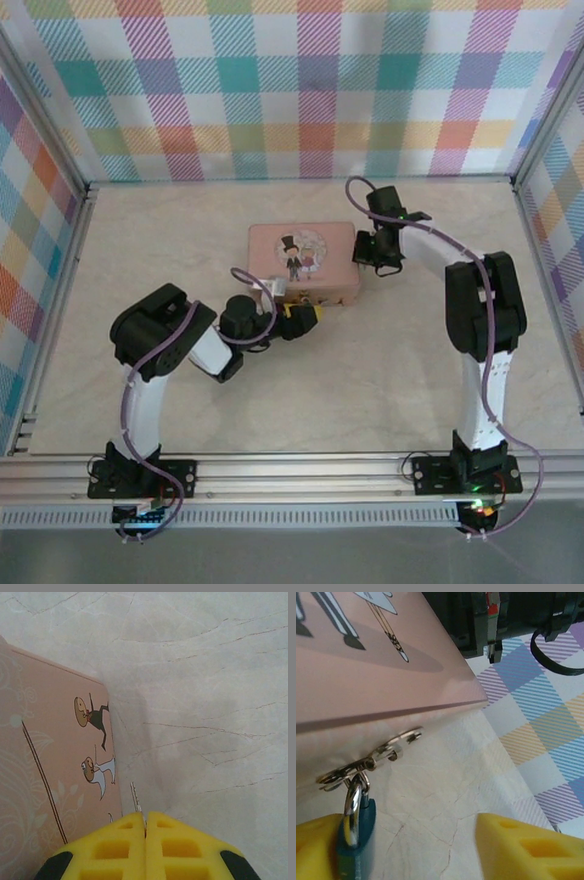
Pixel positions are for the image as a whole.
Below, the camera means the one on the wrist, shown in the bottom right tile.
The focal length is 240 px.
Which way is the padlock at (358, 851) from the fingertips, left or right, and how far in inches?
left by 0.7
